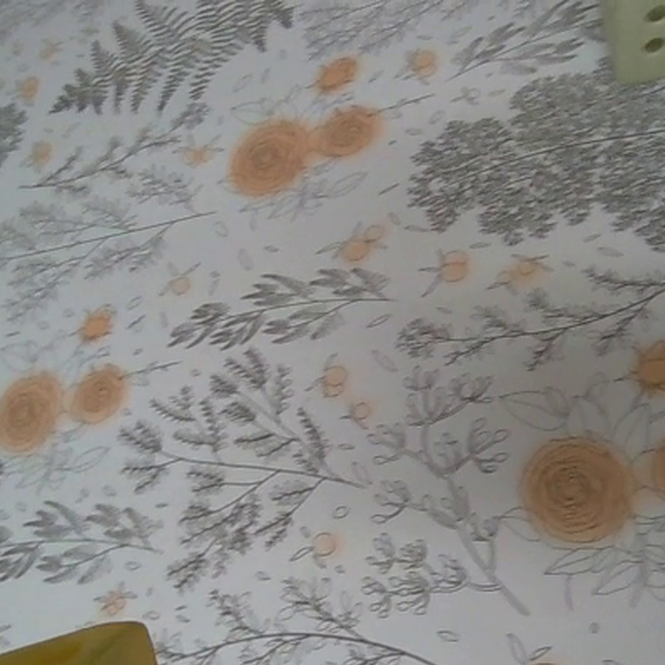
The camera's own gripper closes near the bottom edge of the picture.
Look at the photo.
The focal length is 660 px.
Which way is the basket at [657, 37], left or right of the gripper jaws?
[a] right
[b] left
[a] right
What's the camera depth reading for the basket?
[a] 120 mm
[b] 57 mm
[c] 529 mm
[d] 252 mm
[d] 252 mm
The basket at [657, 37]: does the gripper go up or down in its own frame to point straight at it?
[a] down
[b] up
[b] up
